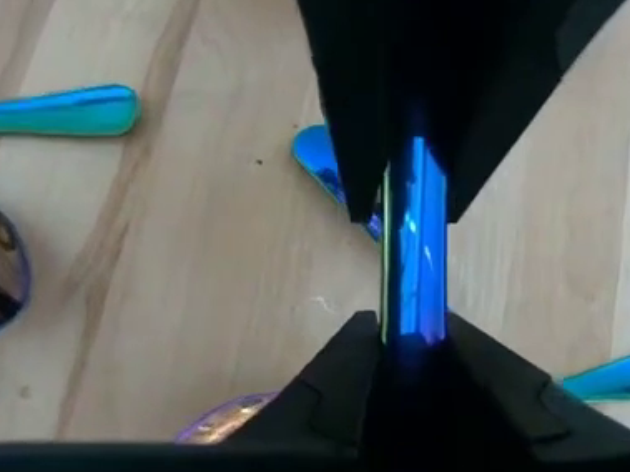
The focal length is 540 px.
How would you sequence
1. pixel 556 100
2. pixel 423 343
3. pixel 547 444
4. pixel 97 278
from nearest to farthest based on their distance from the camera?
pixel 547 444 → pixel 423 343 → pixel 97 278 → pixel 556 100

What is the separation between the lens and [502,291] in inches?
7.86

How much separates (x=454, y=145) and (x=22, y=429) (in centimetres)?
15.7

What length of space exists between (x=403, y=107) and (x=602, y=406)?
0.556ft

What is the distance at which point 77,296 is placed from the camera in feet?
0.58

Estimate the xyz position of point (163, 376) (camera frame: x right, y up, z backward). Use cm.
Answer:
(-4.9, -4.6, -17.8)

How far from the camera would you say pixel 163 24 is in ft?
0.65

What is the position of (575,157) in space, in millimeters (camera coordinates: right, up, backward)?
(108, 33, -215)

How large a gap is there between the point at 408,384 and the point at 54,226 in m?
0.14

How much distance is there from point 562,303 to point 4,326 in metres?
0.20

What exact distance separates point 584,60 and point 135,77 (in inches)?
7.20

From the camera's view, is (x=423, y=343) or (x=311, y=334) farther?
(x=311, y=334)

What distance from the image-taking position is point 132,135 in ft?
0.62

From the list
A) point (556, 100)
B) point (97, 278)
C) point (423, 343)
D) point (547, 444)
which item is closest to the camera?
point (547, 444)

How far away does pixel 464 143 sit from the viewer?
0.09 meters

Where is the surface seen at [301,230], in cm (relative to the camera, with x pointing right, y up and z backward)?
(-0.4, 0.2, -19.3)

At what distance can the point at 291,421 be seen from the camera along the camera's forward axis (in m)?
0.06

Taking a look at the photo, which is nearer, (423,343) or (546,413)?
(546,413)

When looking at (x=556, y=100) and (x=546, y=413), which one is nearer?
(x=546, y=413)

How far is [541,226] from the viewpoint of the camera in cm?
20.7

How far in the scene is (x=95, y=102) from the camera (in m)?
0.19

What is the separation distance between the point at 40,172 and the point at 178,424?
0.310 feet

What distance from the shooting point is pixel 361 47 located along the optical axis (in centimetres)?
7.3
